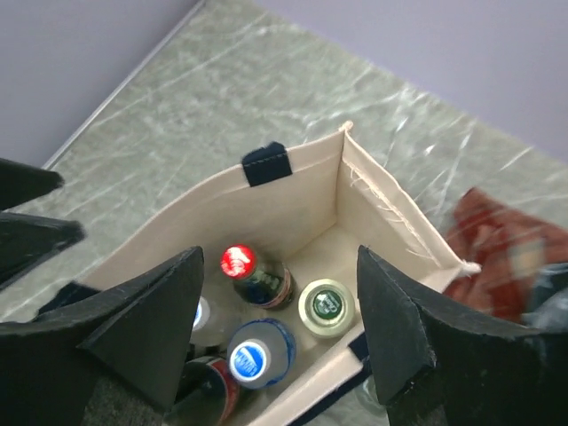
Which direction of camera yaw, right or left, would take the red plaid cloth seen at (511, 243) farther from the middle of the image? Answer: left
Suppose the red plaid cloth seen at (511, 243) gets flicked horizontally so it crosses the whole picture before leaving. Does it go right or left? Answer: left
